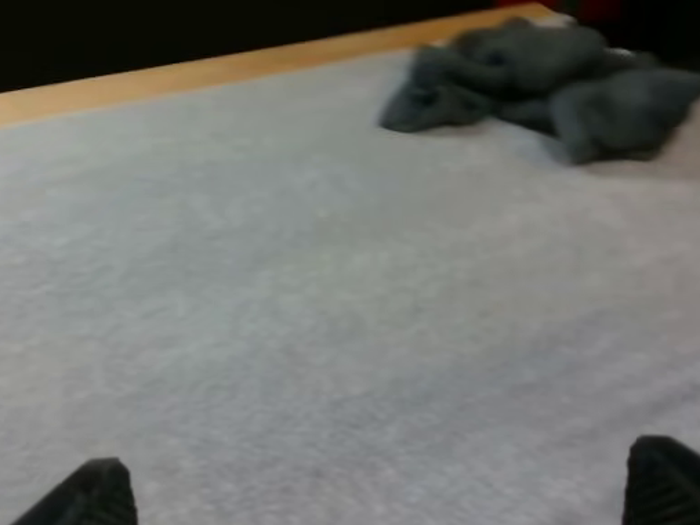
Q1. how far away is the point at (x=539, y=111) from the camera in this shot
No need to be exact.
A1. 68 centimetres

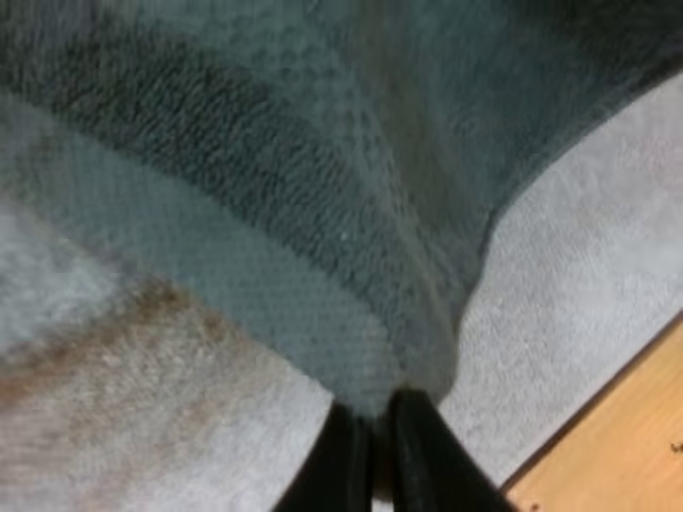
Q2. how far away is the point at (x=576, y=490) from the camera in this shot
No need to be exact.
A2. 26 centimetres

